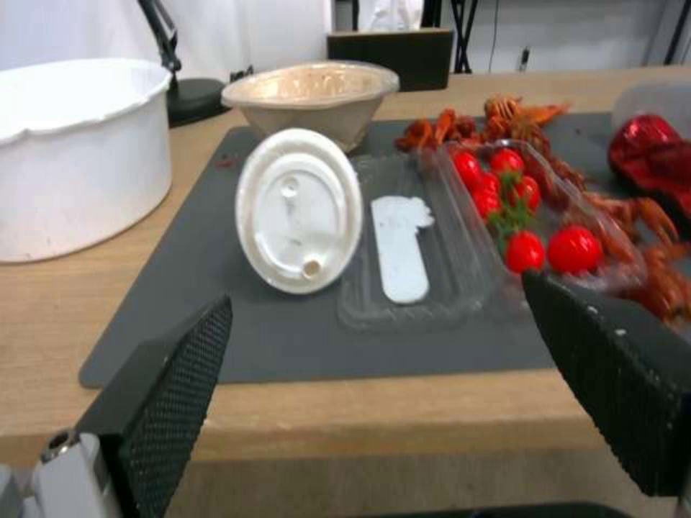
Operator: Tell me how far into the scene the surface at <499, 412> sits, measured from the camera.
Robot: 19.5 cm.
Operator: Is the surface at <75, 298> at less than 16 cm from the camera? (Y/N)
Robot: N.
Operator: Which one's nearer, the surface at <331, 333> or the surface at <465, 209>?
Robot: The surface at <331, 333>.
Operator: Does the camera see the surface at <219, 47> at a greater distance than the surface at <568, 173>? (Y/N)
Robot: Y.
Operator: The surface at <419, 39> — depth?
Robot: 62.5 cm.
